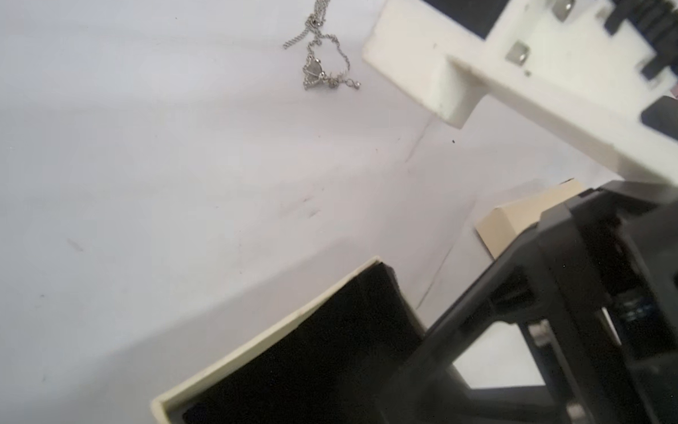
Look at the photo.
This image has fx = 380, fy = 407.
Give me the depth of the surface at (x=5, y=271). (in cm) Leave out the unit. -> 14.7
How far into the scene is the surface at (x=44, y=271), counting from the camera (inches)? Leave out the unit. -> 5.9
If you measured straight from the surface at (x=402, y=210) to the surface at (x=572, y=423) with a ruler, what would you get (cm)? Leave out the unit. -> 13.7
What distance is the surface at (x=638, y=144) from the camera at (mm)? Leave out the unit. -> 73
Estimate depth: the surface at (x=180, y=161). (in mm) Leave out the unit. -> 188
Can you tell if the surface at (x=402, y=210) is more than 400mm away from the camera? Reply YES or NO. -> NO.
